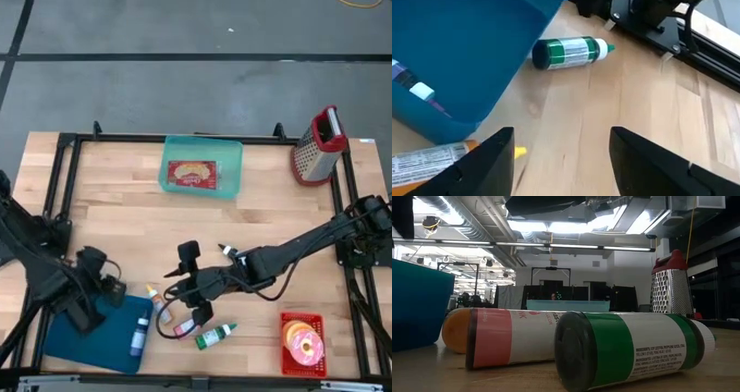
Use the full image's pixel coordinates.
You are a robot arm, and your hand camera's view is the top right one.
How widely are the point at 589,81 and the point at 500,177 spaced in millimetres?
302

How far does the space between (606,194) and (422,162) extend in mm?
180

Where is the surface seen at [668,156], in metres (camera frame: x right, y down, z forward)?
(0.028, 0.016, 0.083)

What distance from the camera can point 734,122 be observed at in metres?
0.476

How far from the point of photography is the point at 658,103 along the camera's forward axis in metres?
0.415

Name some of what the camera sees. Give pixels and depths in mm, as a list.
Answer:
- orange bottle [423, 166]: 196 mm

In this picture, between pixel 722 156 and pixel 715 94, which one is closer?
pixel 722 156

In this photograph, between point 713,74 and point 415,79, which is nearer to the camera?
point 415,79

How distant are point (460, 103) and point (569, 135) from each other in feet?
0.384

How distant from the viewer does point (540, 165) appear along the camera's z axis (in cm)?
28.2

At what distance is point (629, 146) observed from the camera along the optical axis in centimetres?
9.1

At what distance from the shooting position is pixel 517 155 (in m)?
0.270

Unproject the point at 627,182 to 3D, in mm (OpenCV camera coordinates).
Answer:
(19, 26, 94)

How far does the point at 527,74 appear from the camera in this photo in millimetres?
333

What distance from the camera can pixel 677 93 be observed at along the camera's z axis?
0.446 m

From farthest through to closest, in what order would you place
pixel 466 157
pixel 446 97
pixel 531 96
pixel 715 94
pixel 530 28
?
1. pixel 715 94
2. pixel 530 28
3. pixel 531 96
4. pixel 446 97
5. pixel 466 157

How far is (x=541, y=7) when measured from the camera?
1.291 feet

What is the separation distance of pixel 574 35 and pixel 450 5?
6.57 inches
